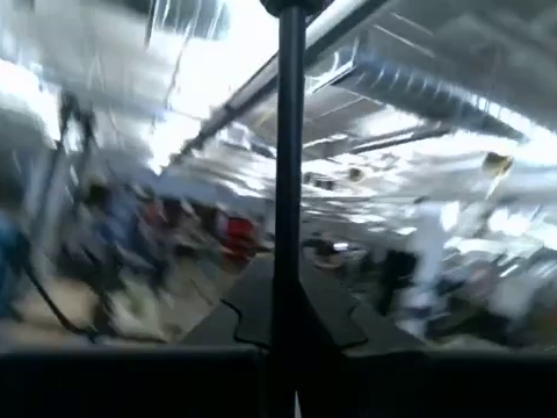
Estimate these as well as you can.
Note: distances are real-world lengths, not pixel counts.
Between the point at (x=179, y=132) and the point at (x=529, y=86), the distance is two hundred eighty centimetres.
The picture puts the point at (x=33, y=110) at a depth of two hundred seventy-one centimetres.
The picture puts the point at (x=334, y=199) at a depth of four hundred eleven centimetres.
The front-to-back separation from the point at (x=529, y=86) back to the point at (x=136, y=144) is sixty-one centimetres.
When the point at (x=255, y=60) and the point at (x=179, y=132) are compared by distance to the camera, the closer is the point at (x=255, y=60).
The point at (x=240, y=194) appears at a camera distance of three hundred seventy-two centimetres.
